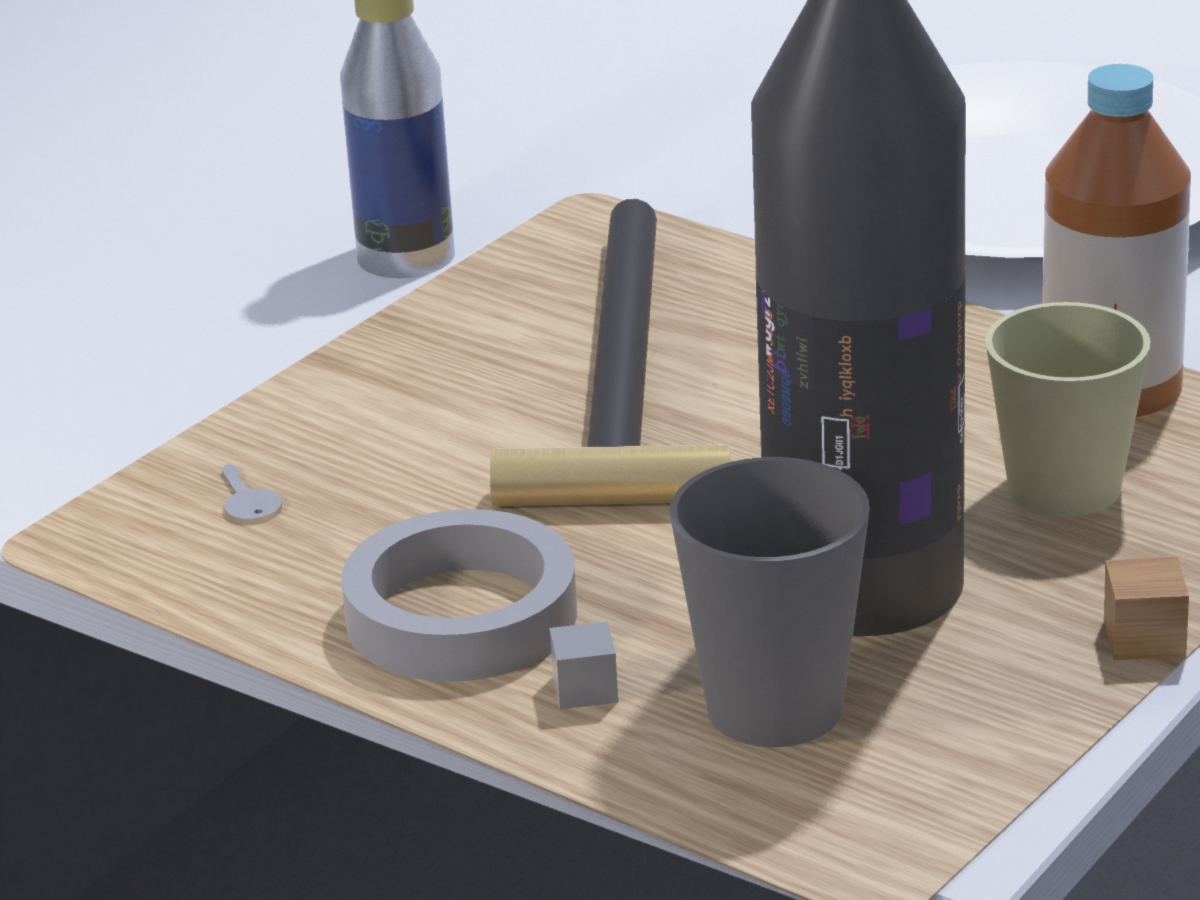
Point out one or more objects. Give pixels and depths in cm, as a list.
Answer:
- key (249, 500): 161.8 cm
- bottle (396, 144): 177.5 cm

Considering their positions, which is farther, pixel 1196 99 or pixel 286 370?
pixel 1196 99

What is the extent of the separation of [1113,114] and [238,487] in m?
0.442

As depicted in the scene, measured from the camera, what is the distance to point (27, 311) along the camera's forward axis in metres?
1.803

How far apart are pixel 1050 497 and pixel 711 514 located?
206 millimetres

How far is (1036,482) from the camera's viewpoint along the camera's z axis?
1.569 metres

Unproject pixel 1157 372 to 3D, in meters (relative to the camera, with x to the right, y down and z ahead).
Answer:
(0.264, -0.037, 1.642)

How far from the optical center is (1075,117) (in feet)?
6.303

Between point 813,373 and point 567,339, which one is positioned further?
point 567,339

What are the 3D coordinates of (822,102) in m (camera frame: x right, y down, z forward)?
(0.089, -0.139, 1.385)

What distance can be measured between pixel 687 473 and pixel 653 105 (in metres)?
0.449

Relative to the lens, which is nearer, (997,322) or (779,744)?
(779,744)

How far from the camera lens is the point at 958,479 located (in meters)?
1.490

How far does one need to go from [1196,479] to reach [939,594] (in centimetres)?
16.6

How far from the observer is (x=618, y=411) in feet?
5.341

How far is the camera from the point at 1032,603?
1.516 m

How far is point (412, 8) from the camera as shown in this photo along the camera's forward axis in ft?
5.777

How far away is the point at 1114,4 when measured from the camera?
6.809 feet
